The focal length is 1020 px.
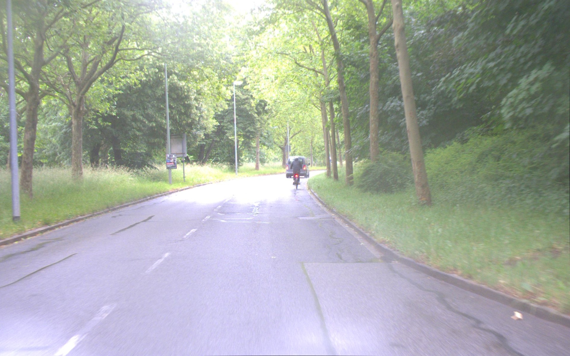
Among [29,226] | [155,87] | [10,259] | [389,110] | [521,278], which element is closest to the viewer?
[521,278]

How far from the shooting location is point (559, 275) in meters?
10.9

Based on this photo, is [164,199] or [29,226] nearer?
[29,226]

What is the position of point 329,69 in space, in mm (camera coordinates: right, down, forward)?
(2619, -5933, 57817)

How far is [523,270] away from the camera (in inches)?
449

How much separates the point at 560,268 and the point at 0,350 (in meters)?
5.85

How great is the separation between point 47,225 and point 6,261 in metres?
7.49

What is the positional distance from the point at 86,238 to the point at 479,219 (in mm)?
8700

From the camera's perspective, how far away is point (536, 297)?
1008 centimetres

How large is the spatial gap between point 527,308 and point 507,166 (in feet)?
46.1

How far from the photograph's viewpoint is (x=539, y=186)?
19.8m

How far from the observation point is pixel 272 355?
8163 mm

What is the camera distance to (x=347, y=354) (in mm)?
8203

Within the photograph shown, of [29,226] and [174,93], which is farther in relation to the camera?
[174,93]

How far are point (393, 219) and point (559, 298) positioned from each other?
11.5 metres

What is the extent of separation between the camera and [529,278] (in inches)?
425

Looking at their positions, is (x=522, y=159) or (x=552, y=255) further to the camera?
(x=522, y=159)

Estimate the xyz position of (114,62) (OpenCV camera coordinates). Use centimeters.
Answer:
(-873, -573, 5253)

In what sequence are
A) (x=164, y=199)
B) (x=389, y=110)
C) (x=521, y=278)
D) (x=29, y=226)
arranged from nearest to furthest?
1. (x=521, y=278)
2. (x=29, y=226)
3. (x=389, y=110)
4. (x=164, y=199)

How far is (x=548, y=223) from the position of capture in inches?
611

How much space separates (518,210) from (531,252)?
7071 millimetres

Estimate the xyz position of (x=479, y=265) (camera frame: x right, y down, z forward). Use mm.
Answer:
(2330, 1073, 12077)

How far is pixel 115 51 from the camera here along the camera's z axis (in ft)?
155
